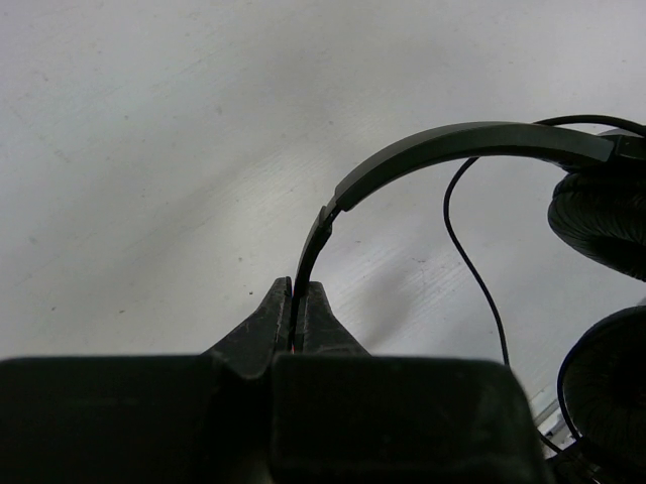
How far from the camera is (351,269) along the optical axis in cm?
32.0

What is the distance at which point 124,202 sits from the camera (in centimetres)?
29.6

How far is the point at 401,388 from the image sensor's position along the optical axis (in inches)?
1.30

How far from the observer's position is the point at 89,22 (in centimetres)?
29.7

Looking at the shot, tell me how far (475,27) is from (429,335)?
272 mm

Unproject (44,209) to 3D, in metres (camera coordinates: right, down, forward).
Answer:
(-0.198, -0.027, 0.287)

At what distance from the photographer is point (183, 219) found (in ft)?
0.991

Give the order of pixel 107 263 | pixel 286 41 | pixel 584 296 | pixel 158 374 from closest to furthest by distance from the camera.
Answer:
pixel 158 374 → pixel 107 263 → pixel 286 41 → pixel 584 296

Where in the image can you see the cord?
[474,273]

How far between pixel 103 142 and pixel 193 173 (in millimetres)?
70

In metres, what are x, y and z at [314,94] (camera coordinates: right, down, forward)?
(-0.001, -0.124, 0.322)

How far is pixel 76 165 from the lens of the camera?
11.48 inches

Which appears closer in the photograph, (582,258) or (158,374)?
(158,374)

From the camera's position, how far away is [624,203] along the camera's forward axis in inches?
4.46

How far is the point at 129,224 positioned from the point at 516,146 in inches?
10.68

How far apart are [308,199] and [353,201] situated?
20.4 centimetres

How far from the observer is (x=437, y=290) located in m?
0.331

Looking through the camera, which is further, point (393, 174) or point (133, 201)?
point (133, 201)
